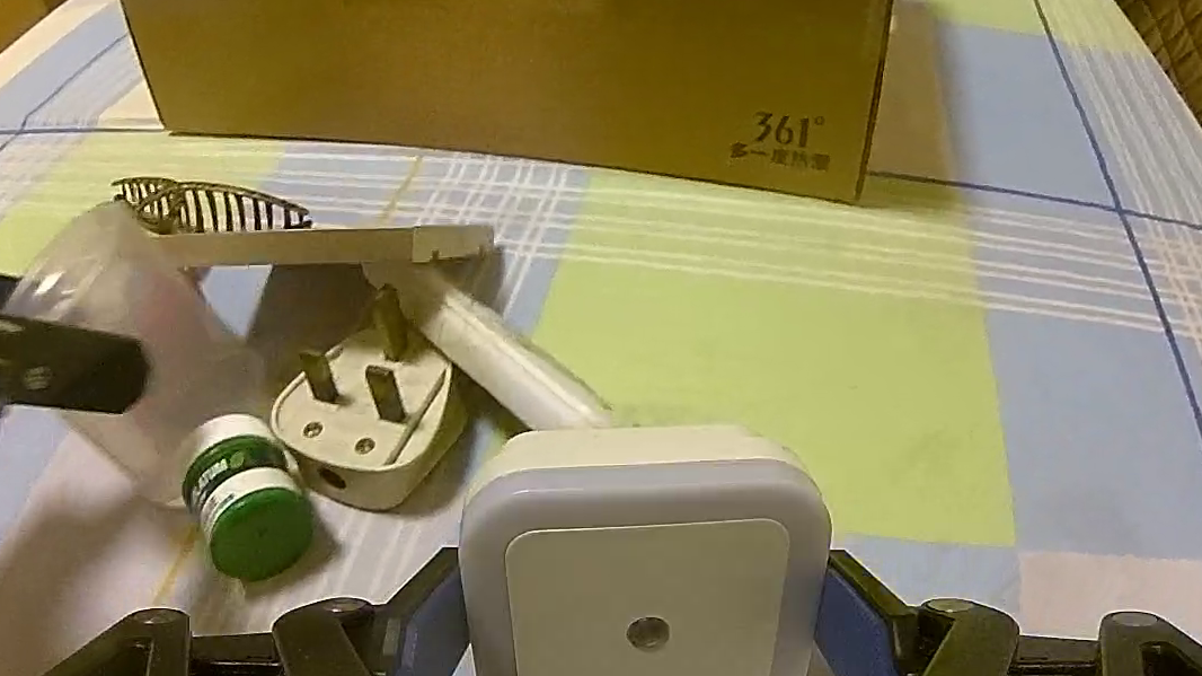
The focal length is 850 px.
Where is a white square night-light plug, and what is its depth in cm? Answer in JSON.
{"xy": [643, 573], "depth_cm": 12.4}
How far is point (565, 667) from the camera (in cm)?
12.9
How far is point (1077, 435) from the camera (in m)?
0.233
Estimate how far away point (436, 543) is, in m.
0.212
